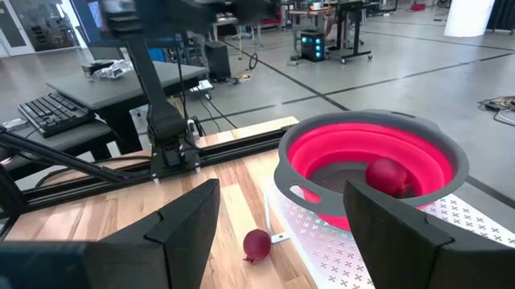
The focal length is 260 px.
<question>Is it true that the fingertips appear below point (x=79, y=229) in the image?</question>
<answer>No</answer>
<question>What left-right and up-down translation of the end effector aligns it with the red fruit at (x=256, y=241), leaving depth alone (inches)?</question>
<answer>0.5 inches to the left, 9.5 inches down</answer>
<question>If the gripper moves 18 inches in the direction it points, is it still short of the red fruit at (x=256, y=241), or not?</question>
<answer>No</answer>
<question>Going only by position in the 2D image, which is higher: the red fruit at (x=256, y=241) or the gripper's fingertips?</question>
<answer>The gripper's fingertips</answer>
